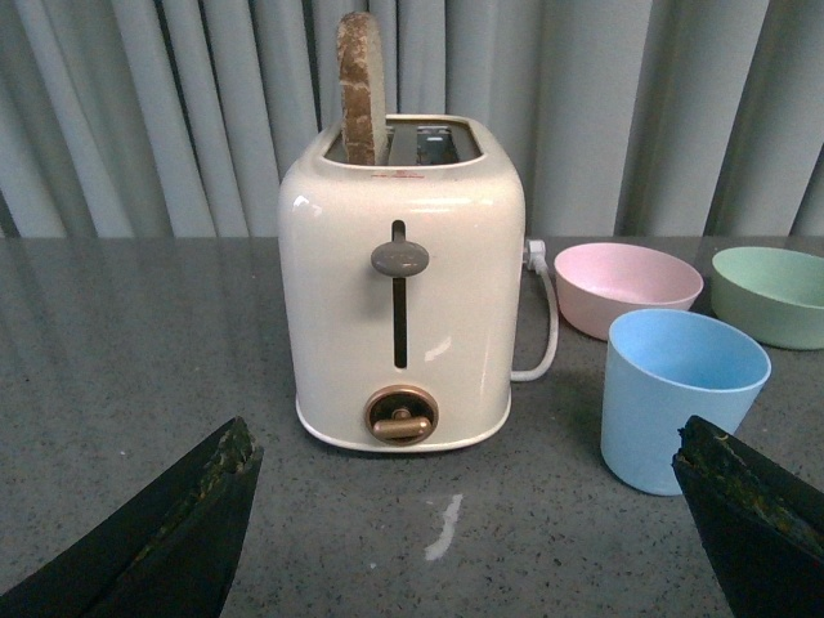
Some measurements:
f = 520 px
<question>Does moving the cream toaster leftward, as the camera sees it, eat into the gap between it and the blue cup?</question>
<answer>No.</answer>
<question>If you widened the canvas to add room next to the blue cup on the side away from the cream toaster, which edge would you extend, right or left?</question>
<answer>Right.</answer>
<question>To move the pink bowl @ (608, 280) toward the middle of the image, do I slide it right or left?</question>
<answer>Left.</answer>
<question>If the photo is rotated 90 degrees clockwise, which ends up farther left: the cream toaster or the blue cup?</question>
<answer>The blue cup.</answer>
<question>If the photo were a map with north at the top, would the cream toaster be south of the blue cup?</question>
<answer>No.</answer>
